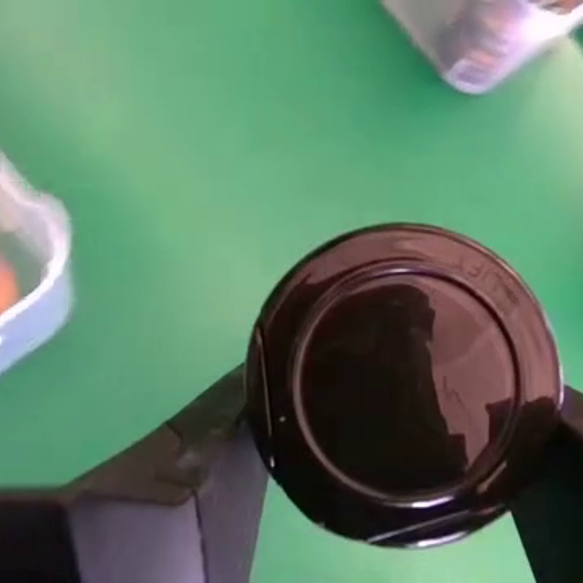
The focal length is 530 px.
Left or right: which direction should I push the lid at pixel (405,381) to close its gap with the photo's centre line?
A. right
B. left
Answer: B.
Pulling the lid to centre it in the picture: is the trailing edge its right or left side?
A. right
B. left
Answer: A.
